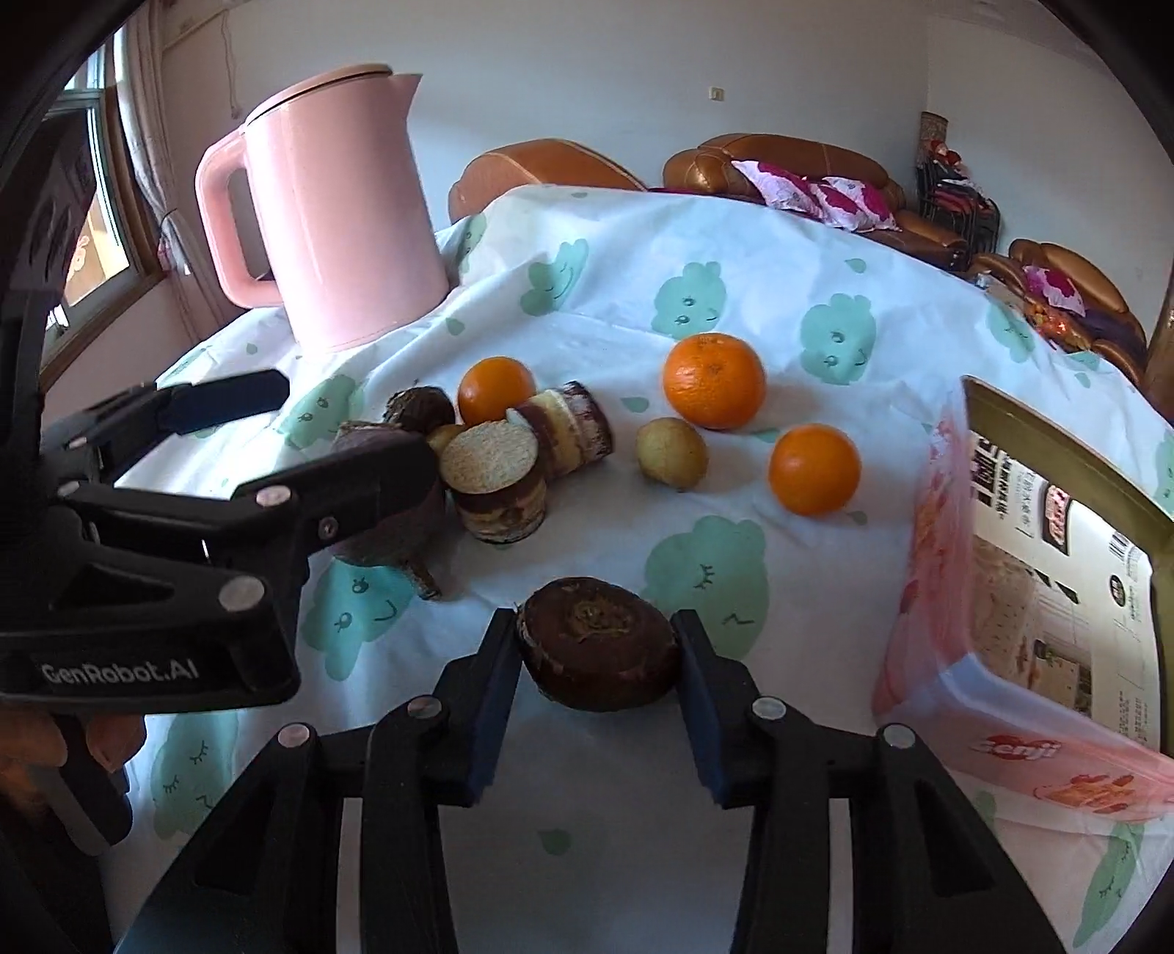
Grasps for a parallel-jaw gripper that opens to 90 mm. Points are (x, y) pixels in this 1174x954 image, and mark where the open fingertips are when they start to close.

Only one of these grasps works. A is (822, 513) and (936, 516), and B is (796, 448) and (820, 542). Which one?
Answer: B

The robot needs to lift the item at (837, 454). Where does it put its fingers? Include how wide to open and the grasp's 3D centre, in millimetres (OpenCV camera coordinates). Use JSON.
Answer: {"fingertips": [[738, 487], [868, 490]], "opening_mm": 56, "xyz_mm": [82, -6, 158]}

